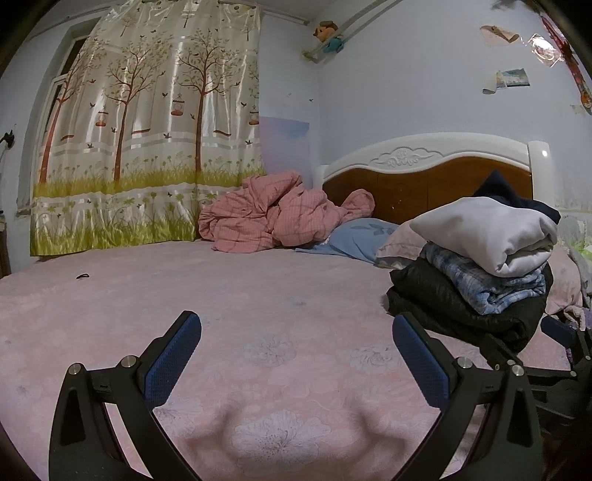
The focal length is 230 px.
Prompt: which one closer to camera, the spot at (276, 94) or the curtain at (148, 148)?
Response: the curtain at (148, 148)

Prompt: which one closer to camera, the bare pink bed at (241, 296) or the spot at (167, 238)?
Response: the bare pink bed at (241, 296)

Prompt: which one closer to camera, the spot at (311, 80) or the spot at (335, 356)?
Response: the spot at (335, 356)

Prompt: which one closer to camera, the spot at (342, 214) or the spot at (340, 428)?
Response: the spot at (340, 428)

